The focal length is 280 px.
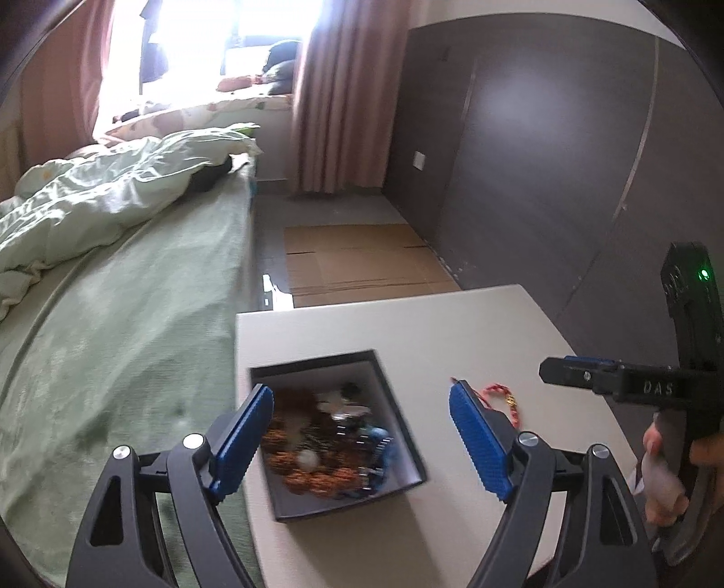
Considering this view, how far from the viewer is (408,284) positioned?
43.81 inches

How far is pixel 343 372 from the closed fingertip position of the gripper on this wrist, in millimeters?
101

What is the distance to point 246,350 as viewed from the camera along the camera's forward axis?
27.5 centimetres

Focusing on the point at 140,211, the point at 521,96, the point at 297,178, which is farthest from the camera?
the point at 297,178

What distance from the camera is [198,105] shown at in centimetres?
103.7

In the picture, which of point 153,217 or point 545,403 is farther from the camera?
point 153,217

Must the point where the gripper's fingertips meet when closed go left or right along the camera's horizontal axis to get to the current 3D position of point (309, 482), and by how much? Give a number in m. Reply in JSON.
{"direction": "left", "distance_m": 0.035}

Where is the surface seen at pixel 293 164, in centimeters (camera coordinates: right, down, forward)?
(-38.8, -83.0, 140.1)

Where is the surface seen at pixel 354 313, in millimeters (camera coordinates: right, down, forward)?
(-9, 4, 338)

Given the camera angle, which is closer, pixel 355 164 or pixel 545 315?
pixel 545 315

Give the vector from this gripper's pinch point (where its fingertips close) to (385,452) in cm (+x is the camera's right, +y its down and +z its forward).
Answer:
(1.8, 7.3, 6.1)

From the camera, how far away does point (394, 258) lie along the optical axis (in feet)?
4.063

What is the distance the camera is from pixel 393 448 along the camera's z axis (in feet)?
0.619

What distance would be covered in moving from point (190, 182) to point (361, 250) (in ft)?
2.731

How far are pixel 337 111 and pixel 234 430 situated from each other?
5.203 feet

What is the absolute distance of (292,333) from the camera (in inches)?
11.92

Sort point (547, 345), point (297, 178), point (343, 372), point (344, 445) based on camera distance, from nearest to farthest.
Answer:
point (344, 445)
point (343, 372)
point (547, 345)
point (297, 178)

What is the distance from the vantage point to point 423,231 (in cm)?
136.5

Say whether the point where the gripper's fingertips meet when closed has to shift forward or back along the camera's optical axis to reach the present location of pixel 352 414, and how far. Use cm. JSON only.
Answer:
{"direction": "forward", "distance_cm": 7.4}

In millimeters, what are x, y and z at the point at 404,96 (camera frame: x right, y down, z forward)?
(244, -1221, 1231)

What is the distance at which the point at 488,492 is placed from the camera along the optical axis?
7.63 inches

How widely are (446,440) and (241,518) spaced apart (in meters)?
0.195

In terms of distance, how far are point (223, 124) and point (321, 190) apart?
0.740 m

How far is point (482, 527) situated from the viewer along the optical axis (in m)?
0.169

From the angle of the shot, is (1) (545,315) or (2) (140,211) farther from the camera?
(2) (140,211)

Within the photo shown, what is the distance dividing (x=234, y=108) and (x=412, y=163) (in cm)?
106.4

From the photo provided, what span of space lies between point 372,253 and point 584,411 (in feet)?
3.572
